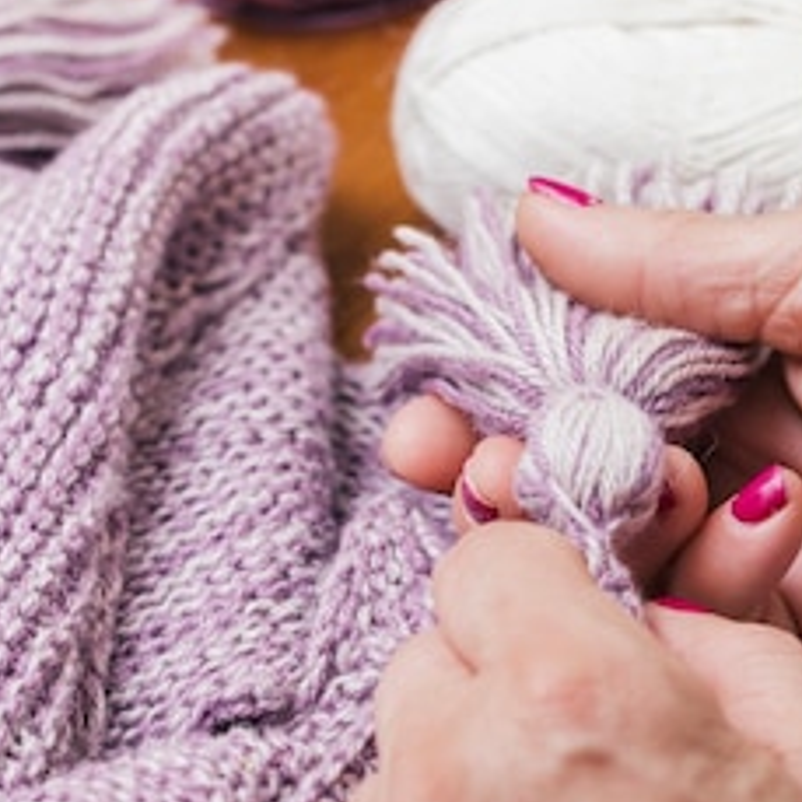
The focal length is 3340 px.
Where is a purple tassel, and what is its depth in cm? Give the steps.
Position in the image: (555, 372)
Endpoints: (397, 236), (663, 464)
Apparent size = √((663 − 397)² + (464 − 236)²) = 350 px
Real size ≈ 5.7 cm
Depth = focal length × real size / apparent size = 3340 × 5.7 / 350 = 54.4 cm
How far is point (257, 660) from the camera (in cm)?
53.5
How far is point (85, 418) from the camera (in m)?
0.545
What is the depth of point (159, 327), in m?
0.574
